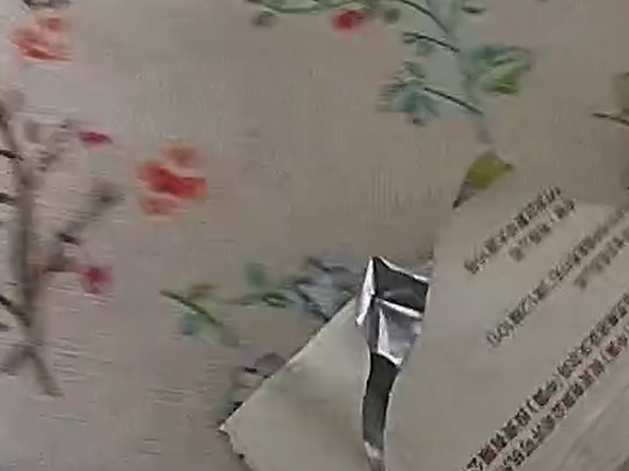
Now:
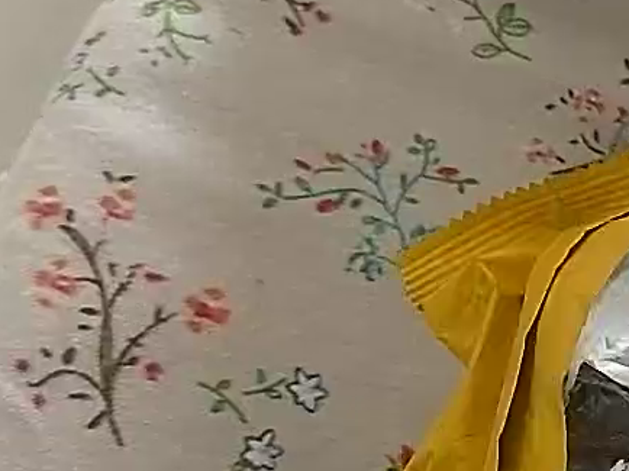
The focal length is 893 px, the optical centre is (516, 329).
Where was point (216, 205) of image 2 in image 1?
[186, 27]
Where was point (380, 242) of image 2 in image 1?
[429, 69]
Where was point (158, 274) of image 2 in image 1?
[100, 134]
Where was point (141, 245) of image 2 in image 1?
[75, 94]
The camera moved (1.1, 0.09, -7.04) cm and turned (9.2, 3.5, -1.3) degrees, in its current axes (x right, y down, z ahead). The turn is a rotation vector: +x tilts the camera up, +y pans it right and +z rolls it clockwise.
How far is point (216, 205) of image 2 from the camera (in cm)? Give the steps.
In image 1: (186, 27)
Lens distortion: too large to triangulate
Estimated depth ≈ 20.9 cm
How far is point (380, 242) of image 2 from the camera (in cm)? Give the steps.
In image 1: (429, 69)
Lens distortion: too large to triangulate
Estimated depth ≈ 22.6 cm
